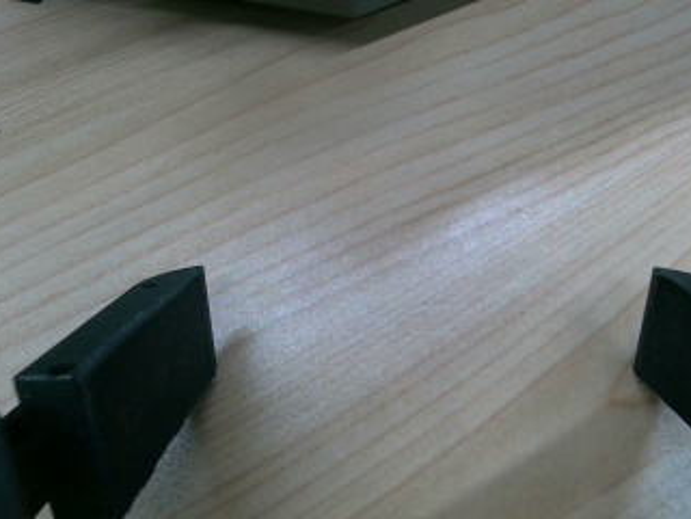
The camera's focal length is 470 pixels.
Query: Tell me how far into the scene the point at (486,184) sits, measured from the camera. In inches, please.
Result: ~4.8 in
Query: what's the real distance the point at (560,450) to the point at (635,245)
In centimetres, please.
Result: ~5.5 cm
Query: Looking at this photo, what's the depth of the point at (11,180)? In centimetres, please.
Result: ~13.3 cm
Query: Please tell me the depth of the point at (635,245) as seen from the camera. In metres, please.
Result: ~0.112 m
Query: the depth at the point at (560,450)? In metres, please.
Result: ~0.093 m
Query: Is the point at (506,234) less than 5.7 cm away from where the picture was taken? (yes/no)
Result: No
